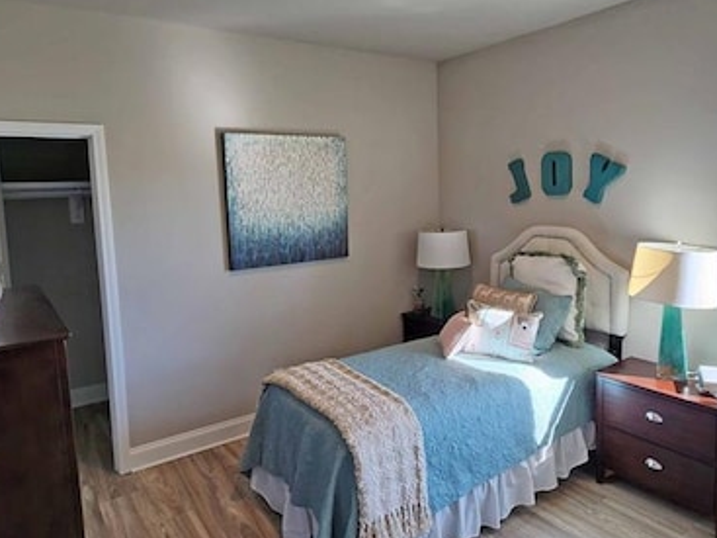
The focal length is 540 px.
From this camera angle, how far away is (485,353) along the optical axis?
112 inches

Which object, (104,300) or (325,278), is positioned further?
(325,278)

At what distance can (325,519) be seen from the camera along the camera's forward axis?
2076mm

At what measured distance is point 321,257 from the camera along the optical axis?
11.8 ft

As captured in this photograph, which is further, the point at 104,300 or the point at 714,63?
the point at 104,300

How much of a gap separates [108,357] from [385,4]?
2.35m

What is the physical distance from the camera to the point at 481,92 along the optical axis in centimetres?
362

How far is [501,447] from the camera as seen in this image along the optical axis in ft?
7.75

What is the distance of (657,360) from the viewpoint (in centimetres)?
268

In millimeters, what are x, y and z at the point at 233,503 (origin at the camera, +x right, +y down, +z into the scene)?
(-606, 1140, 2747)

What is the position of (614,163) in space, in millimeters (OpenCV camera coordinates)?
(1397, -578, 2864)

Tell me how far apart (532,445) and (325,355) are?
163 cm

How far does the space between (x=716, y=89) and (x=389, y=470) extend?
2.24 m

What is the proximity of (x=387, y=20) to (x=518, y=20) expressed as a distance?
0.74m

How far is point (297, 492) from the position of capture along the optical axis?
226 cm

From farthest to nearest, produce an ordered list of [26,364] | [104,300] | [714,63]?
[104,300] > [714,63] > [26,364]

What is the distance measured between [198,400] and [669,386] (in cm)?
252

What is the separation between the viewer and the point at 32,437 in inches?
51.5

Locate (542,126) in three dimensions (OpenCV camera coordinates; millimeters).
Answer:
(1131, -879, 3235)

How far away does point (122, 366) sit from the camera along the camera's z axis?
9.86 feet

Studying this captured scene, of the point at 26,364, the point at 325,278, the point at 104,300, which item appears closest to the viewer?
the point at 26,364

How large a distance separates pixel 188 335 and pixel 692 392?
2600 mm

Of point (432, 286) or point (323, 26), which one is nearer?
point (323, 26)
